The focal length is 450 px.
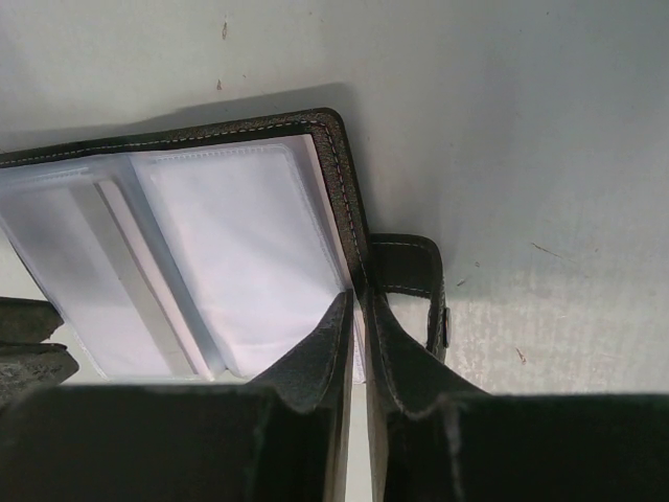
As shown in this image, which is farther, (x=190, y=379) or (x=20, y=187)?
(x=190, y=379)

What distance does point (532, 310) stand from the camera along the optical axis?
0.439 feet

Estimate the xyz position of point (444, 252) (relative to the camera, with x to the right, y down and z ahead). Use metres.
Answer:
(0.033, 0.000, 0.134)

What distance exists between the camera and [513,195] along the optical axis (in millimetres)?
118

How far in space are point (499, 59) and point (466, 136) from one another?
0.065 feet

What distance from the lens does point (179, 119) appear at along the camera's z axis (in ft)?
0.47

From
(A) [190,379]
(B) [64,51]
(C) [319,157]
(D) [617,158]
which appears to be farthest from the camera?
(A) [190,379]

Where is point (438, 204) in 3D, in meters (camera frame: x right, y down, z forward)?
(0.030, -0.013, 0.127)

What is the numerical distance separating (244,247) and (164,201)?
30 millimetres

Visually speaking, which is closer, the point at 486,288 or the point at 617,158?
the point at 617,158

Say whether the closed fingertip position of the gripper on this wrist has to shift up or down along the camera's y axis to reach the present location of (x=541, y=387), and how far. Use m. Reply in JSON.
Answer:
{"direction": "down", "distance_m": 0.029}

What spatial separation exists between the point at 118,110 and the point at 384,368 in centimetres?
12.3

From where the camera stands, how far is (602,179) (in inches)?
4.25

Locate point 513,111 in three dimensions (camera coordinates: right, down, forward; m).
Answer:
(0.044, -0.034, 0.108)

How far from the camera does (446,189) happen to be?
0.12 metres

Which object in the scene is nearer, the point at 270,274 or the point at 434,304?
the point at 434,304

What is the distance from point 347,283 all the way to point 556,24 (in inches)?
3.54

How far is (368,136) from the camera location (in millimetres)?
124

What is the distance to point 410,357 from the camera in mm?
90

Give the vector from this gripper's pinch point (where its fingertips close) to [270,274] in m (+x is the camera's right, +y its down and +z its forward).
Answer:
(-0.029, -0.009, 0.003)

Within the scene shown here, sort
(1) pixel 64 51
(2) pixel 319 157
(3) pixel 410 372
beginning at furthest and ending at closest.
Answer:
(1) pixel 64 51 → (2) pixel 319 157 → (3) pixel 410 372

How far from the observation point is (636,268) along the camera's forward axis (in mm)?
116

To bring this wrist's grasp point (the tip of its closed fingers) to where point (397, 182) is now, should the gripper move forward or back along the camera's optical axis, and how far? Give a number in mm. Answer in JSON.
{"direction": "back", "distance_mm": 21}

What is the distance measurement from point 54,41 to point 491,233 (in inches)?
5.76

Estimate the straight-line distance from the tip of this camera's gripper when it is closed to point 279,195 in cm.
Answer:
4.4

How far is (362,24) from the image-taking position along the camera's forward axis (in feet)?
0.36
